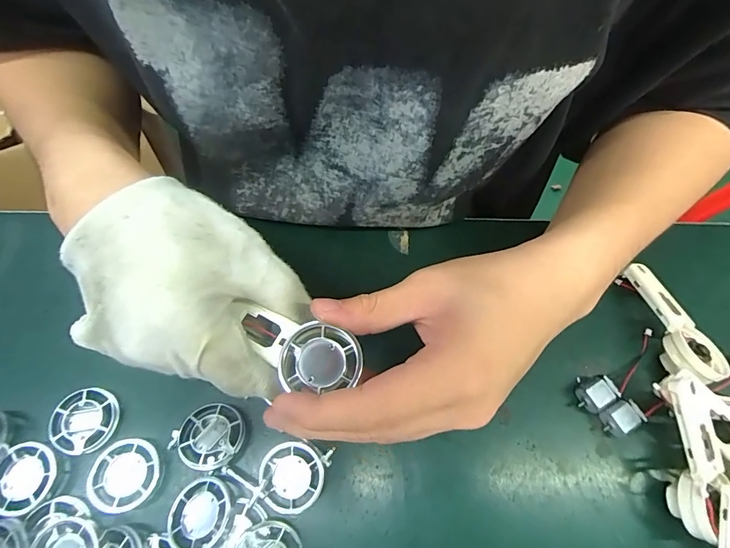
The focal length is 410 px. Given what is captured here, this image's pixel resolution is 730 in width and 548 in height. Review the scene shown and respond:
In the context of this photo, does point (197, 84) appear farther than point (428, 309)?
Yes

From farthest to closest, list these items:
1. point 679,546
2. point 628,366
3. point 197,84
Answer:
point 628,366 > point 679,546 > point 197,84

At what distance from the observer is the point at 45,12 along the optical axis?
246 mm

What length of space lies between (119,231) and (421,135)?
0.535 ft

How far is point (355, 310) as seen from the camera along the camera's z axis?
194 millimetres

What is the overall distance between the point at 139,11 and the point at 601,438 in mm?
356

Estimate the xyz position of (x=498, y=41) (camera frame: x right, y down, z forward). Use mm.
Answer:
(60, -105, 185)

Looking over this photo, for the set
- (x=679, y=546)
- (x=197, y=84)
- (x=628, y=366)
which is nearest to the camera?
(x=197, y=84)

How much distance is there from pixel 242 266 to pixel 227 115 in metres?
0.092

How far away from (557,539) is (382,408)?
0.206 m

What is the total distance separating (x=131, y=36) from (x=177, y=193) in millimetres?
76

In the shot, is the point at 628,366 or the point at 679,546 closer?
the point at 679,546

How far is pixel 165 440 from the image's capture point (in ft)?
0.840

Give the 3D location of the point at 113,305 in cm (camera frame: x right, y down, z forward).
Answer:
(-10.8, 1.3, 17.5)

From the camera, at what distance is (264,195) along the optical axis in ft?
0.991

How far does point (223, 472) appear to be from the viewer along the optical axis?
0.246m

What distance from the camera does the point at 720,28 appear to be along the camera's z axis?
8.16 inches

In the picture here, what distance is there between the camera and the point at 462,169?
262 millimetres

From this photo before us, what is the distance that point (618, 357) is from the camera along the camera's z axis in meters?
0.299

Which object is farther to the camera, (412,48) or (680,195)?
(680,195)

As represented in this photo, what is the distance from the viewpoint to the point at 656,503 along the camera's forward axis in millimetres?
264

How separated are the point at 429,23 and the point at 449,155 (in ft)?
0.266

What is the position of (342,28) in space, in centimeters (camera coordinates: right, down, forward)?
(-1.0, -11.0, 18.2)
